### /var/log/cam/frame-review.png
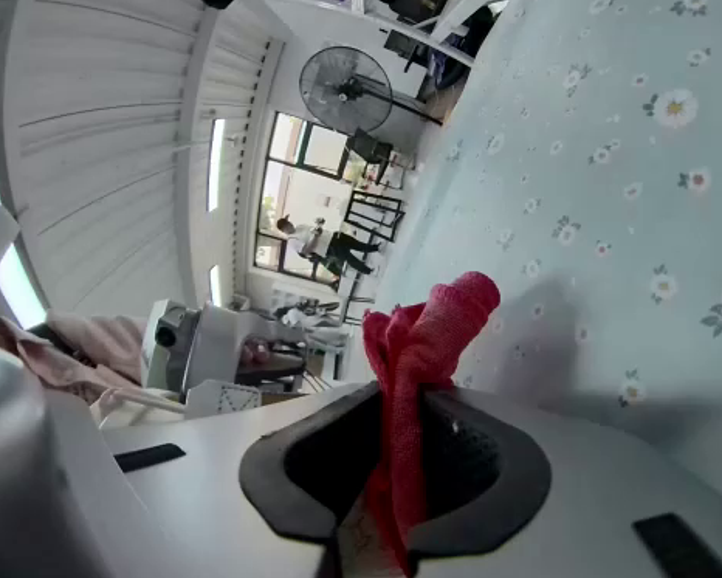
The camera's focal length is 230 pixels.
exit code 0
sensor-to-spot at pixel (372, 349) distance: 10.5 cm
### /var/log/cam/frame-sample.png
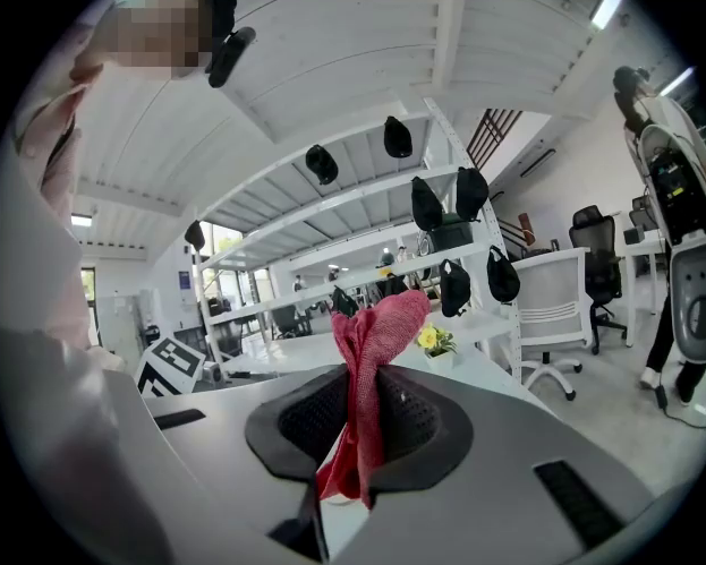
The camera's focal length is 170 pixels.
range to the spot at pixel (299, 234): 118.9 cm
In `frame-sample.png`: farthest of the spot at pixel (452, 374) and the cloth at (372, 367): The spot at pixel (452, 374)
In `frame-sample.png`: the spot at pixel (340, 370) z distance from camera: 9.6 cm
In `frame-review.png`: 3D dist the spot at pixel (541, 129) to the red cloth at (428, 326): 15.0 cm
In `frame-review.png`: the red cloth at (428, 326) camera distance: 9.9 cm
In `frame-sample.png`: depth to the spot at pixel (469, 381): 35.8 cm
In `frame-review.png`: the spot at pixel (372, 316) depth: 11.1 cm
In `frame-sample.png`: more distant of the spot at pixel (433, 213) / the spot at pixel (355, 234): The spot at pixel (355, 234)
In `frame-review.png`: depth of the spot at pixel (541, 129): 10.6 cm
